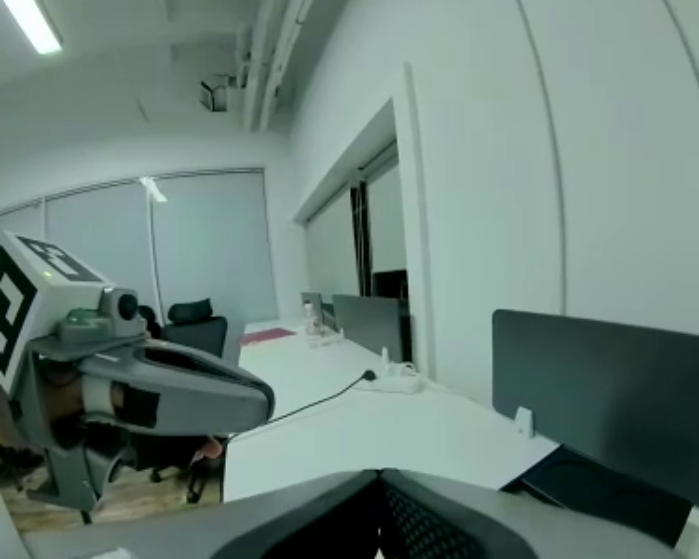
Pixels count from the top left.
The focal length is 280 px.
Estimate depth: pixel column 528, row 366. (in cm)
44.6
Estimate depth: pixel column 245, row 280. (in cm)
287.6
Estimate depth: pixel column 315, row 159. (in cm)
215.2
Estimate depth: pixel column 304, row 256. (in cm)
308.2
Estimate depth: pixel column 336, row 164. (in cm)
167.1
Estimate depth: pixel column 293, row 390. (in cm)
86.6
